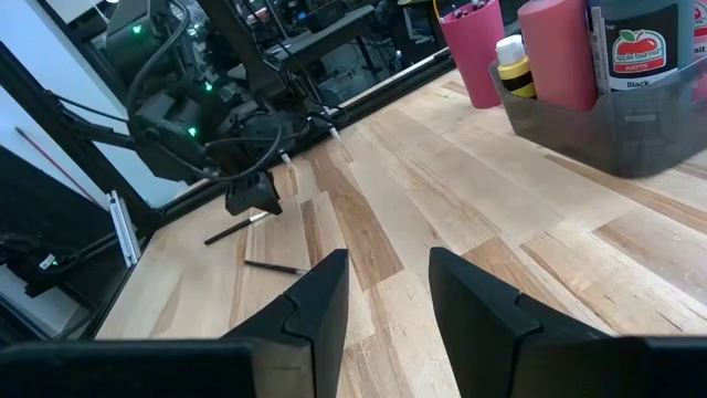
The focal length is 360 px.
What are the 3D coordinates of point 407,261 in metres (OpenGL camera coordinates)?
(0.041, -0.056, -0.331)

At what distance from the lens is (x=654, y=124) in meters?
0.262

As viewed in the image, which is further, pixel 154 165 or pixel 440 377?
pixel 154 165

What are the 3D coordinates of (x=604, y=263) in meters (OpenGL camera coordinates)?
(0.165, -0.043, -0.242)

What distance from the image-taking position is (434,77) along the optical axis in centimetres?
73.7

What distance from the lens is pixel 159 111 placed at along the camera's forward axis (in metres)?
0.349

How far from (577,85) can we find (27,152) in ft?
14.327

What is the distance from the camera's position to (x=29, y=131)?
10.514 ft

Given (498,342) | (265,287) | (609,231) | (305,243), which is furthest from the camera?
(305,243)

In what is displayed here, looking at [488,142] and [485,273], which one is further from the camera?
[488,142]

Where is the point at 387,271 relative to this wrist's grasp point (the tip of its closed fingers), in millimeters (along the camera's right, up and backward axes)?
(12, -47, -224)

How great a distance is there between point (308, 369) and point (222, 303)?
0.398m

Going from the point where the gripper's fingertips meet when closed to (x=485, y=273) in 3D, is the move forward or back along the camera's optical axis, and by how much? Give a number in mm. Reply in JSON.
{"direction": "back", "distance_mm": 25}

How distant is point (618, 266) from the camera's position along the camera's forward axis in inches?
9.29

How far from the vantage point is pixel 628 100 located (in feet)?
0.842

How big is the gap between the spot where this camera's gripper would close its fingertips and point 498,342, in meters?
0.048

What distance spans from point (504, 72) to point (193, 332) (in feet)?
1.452

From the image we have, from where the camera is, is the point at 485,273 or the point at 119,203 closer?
the point at 485,273

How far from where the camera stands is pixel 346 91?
3.820 metres

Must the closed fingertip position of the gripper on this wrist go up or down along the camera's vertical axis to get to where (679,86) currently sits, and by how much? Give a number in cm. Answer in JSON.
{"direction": "up", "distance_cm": 9.9}

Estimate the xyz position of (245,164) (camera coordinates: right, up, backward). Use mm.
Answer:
(-145, 46, -446)

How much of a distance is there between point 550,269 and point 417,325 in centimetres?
10.6

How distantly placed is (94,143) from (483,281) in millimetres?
856

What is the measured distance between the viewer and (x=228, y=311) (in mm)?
393

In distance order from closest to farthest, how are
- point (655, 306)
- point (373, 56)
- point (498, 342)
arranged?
point (498, 342) → point (655, 306) → point (373, 56)

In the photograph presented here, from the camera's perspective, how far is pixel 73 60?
3144mm

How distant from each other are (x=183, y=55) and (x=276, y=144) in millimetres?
135
